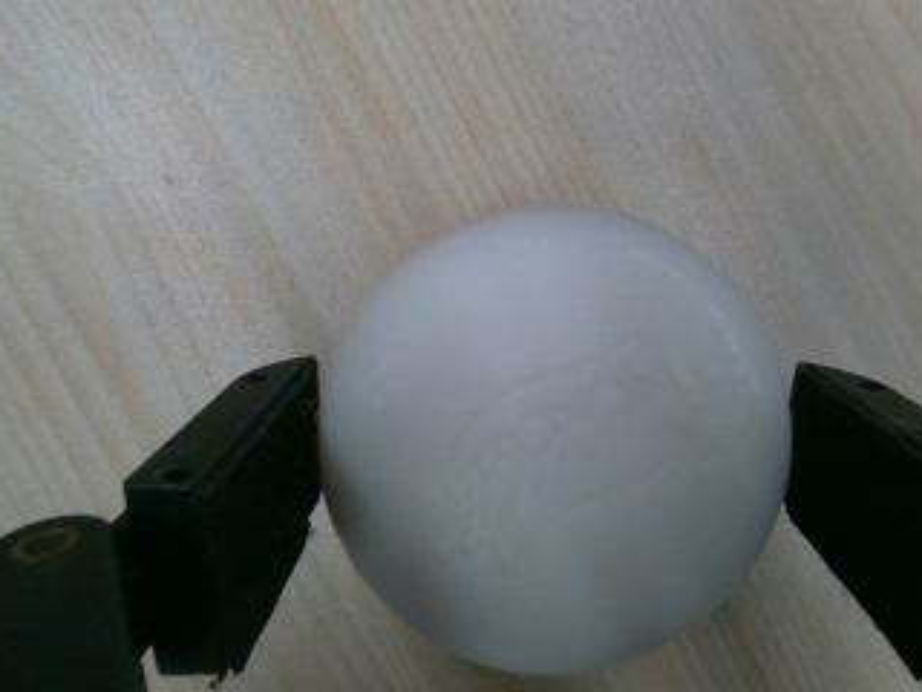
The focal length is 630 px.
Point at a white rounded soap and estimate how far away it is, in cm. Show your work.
Location: (554, 425)
Endpoints: (391, 604), (721, 274)
Size in pixels = sqrt((721 - 391)^2 + (604 - 274)^2) = 467 px
Real size ≈ 6.3 cm
Depth = focal length * real size / size in pixels = 630 * 6.3 / 467 = 8.5 cm
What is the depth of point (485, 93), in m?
0.112
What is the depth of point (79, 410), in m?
0.115
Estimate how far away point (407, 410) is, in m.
0.081
